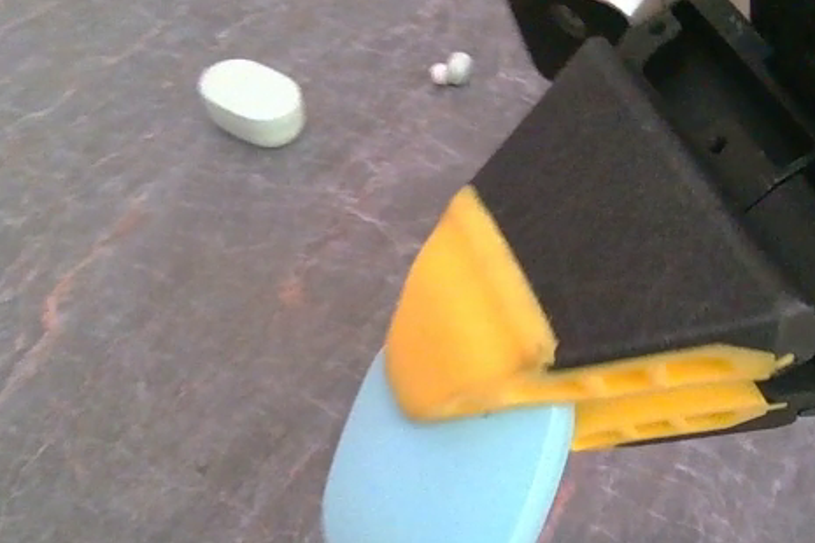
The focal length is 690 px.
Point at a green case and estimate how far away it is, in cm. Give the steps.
Position in the image: (255, 104)
Edges: (200, 76), (302, 127)
Size in the image = sqrt((302 - 200)^2 + (127 - 76)^2) = 114 px
True size ≈ 6.2 cm
Distance = focal length * true size / size in the image = 690 * 6.2 / 114 = 37.5 cm
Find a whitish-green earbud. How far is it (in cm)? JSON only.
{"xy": [449, 67], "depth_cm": 42.3}
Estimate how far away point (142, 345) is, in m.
0.327
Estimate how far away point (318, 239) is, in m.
0.365
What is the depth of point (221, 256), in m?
0.355
